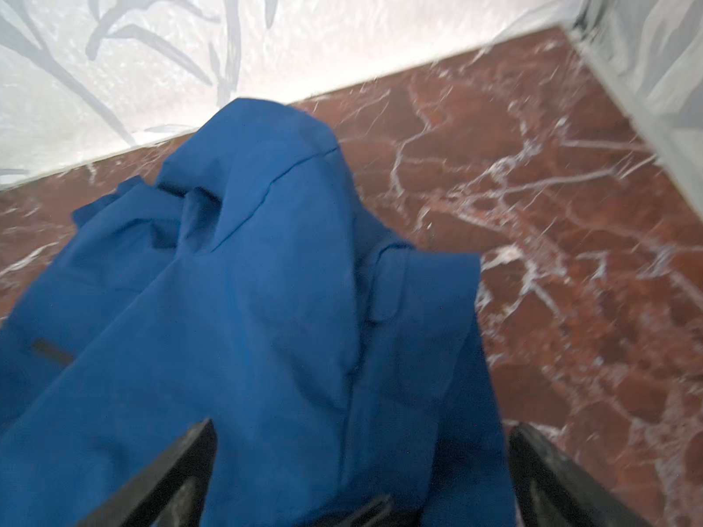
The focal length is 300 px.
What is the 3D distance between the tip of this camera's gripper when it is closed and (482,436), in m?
0.158

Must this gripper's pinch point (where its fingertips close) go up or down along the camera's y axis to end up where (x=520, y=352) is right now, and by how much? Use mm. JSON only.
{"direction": "down", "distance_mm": 24}

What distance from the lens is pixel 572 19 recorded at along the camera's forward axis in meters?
0.447

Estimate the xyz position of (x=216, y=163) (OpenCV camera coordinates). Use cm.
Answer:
(-12.9, -9.0, 28.9)

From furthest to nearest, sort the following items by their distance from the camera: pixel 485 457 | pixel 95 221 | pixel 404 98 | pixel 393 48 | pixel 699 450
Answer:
pixel 393 48, pixel 404 98, pixel 95 221, pixel 699 450, pixel 485 457

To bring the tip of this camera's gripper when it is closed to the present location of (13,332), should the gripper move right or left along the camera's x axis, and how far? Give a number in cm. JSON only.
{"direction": "left", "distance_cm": 39.9}

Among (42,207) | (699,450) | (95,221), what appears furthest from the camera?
(42,207)

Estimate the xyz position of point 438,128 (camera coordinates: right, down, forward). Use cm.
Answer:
(11.8, -17.2, 40.2)

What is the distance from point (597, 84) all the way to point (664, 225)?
0.651 feet

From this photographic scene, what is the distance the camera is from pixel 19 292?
1.520ft

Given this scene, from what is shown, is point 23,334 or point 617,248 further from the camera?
point 23,334

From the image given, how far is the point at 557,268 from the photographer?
0.288m

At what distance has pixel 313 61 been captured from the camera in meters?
0.489

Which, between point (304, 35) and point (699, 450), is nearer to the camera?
point (699, 450)

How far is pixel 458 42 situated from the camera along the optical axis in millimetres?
473

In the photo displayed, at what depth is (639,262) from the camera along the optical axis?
0.893 feet

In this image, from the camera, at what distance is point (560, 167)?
333 mm

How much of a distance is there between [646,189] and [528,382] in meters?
0.231

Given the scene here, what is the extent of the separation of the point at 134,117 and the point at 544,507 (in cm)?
71.8

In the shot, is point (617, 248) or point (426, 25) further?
point (426, 25)

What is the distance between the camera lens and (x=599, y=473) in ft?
0.713

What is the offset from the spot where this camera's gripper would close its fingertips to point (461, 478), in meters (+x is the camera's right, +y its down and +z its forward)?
(0.073, 0.085, 0.104)

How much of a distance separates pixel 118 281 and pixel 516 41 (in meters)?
0.607

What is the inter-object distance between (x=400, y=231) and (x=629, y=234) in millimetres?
224

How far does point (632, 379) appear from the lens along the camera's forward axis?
0.236 meters

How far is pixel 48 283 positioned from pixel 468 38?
2.157 ft

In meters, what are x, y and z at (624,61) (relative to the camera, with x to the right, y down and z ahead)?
(0.391, -0.271, 0.417)
